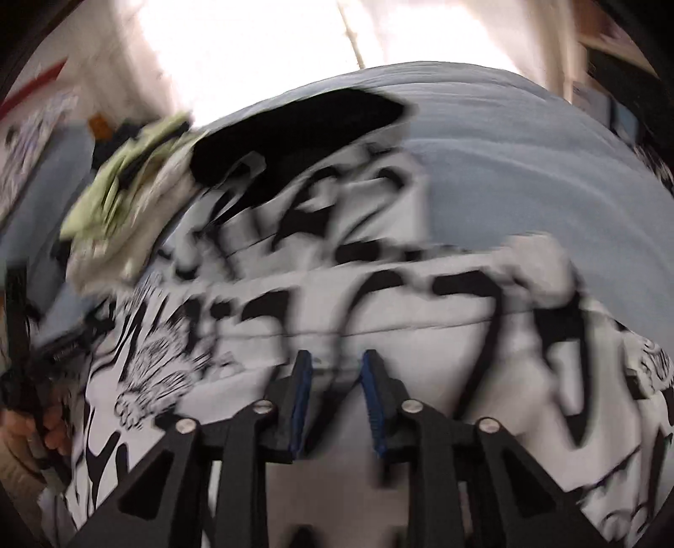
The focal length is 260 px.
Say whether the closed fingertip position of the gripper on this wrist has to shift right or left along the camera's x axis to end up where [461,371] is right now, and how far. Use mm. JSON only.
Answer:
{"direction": "right", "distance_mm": 51}

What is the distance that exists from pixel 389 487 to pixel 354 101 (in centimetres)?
27.7

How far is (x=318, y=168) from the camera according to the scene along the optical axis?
0.194m

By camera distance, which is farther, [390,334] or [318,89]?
[318,89]

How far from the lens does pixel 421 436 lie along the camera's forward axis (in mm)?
61

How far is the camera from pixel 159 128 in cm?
27.2

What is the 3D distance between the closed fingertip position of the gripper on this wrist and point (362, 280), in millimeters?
43

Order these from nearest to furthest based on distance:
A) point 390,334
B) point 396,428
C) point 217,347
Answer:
point 396,428
point 390,334
point 217,347

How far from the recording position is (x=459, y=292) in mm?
116

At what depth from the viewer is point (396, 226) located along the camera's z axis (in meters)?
0.162

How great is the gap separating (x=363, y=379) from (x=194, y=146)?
0.864ft

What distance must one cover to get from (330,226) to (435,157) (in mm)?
143

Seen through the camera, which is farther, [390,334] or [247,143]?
[247,143]

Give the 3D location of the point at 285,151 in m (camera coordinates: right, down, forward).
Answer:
(-0.048, -0.127, 0.210)

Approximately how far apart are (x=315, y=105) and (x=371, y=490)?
27.6cm

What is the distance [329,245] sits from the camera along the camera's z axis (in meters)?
0.168

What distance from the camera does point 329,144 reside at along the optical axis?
0.208 m

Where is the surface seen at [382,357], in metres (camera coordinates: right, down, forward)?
(0.020, 0.030, 0.109)

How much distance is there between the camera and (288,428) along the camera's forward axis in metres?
0.069

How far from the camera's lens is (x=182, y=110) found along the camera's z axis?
2.853 feet

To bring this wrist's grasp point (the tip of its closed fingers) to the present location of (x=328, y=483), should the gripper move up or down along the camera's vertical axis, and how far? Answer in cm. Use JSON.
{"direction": "down", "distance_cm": 4.5}

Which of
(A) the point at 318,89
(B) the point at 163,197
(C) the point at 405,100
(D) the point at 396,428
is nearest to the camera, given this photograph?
(D) the point at 396,428

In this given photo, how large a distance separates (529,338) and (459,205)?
0.113 meters

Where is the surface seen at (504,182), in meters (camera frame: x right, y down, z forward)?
(0.146, -0.094, 0.177)

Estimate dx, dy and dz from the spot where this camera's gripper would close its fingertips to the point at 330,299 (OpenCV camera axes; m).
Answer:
(-0.005, -0.031, 0.004)

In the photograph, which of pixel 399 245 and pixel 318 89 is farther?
pixel 318 89

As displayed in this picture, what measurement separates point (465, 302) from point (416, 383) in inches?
1.79
